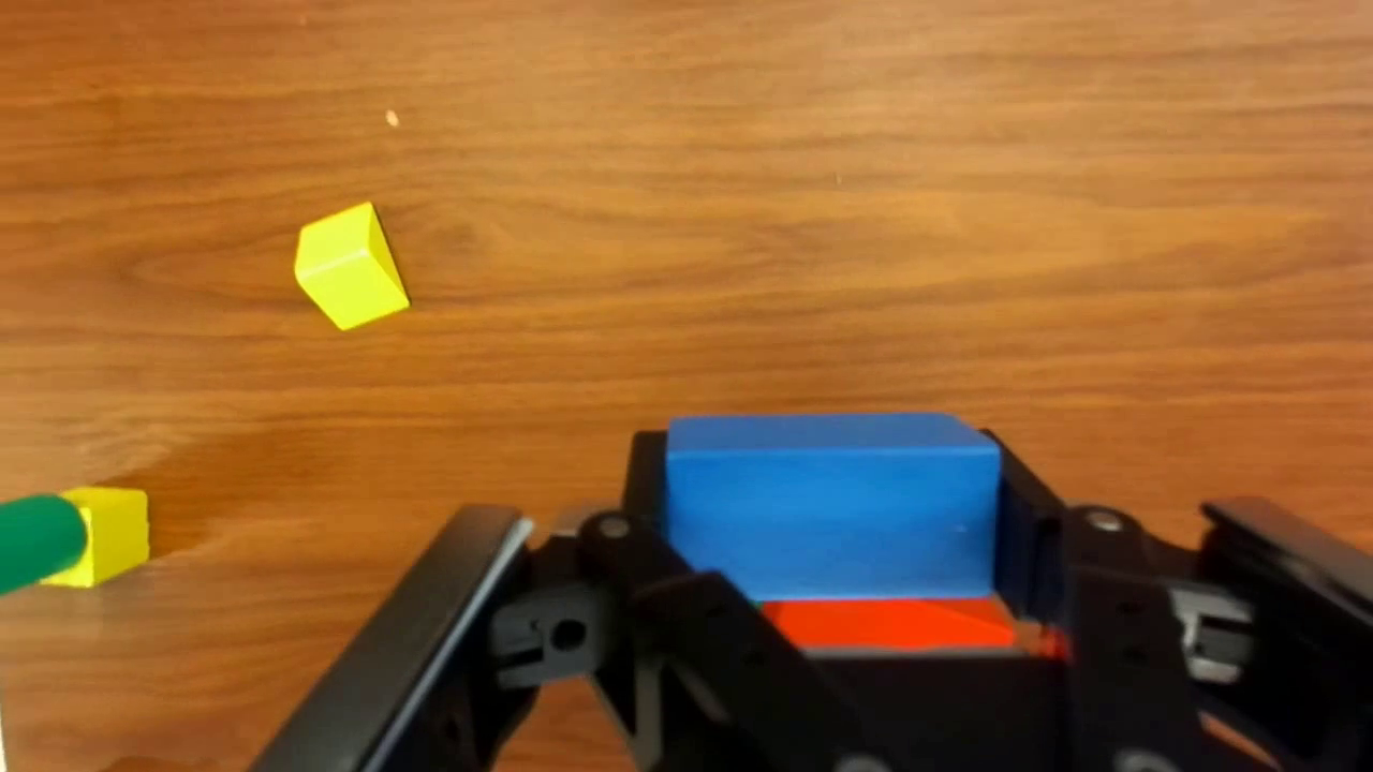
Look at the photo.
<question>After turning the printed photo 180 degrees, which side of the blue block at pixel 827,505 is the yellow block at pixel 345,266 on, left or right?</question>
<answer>Right</answer>
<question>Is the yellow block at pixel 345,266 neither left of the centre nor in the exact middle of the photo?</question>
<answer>No</answer>
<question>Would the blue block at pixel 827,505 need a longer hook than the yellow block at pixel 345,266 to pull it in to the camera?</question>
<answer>No</answer>
